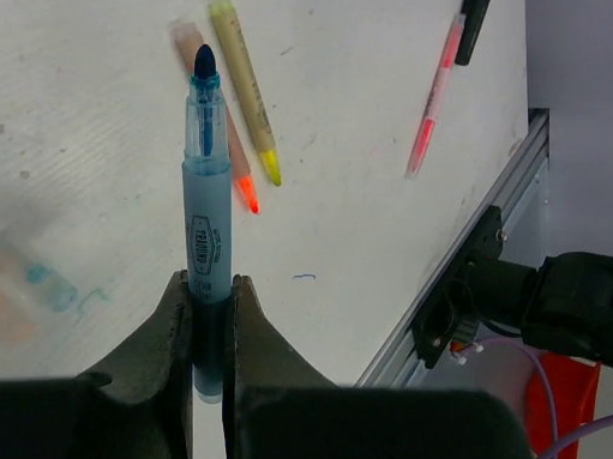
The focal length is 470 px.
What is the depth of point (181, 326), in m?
0.099
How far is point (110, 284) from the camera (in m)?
0.212
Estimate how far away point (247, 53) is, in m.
0.237
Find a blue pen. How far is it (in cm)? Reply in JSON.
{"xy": [206, 168], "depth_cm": 10.0}
